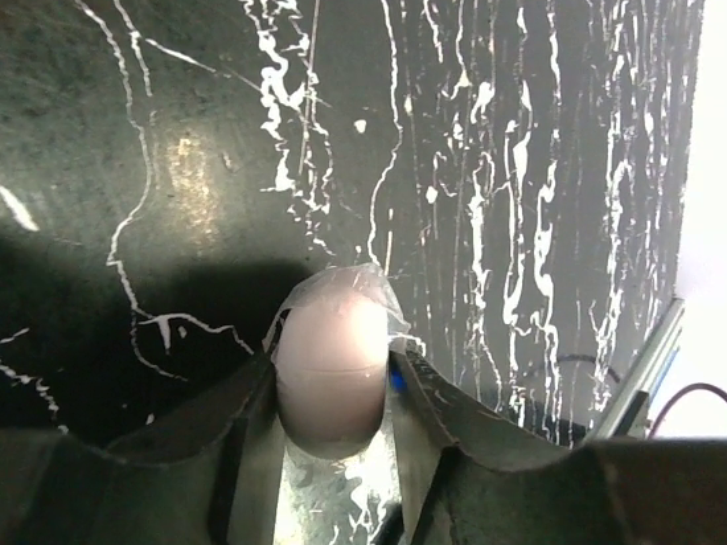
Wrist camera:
Tell me: the charging case near [331, 363] or the surface at [414, 151], which is nearer the camera?
charging case near [331, 363]

Straight-line distance, the surface at [570, 117] to the charging case near [331, 363] (inches)? Just the number.
9.8

depth of the surface at [570, 117]
Report lengths in inches. Just the number.
11.9

